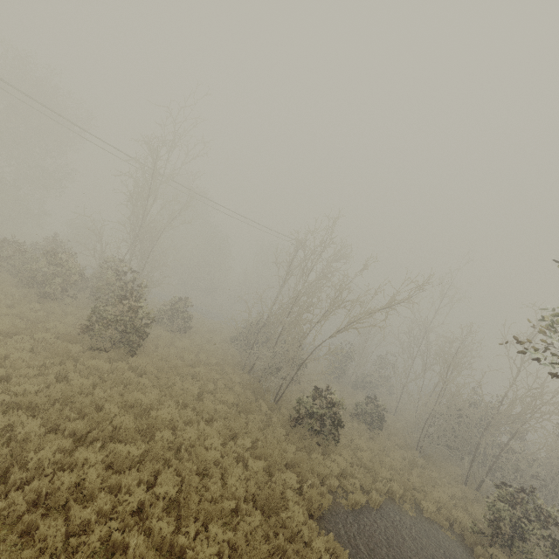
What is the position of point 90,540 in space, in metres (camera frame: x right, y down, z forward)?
(-3.40, 4.69, 5.03)

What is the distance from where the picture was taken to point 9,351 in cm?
953

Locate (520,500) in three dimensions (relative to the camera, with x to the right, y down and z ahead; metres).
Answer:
(8.91, 8.19, 10.34)

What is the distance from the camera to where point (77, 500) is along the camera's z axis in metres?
5.82

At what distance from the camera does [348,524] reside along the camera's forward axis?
879cm

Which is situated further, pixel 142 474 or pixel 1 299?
pixel 1 299

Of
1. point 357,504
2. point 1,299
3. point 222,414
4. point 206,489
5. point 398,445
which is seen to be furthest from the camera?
point 398,445

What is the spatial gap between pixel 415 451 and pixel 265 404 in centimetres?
1033

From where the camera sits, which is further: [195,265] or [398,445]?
[195,265]

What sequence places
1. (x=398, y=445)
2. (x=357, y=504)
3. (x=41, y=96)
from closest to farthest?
(x=357, y=504)
(x=398, y=445)
(x=41, y=96)

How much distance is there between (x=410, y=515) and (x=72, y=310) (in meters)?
18.7

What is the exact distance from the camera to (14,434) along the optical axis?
21.3 ft

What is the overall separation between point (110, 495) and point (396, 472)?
1320 centimetres

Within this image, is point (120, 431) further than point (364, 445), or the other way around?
point (364, 445)

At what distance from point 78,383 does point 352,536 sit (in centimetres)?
970

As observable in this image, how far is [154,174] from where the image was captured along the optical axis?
63.4 ft

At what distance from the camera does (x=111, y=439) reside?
789 cm

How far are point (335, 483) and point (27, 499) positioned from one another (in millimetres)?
8946

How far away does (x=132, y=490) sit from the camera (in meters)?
6.36

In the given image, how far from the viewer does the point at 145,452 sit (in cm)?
763

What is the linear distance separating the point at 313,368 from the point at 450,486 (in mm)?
17267
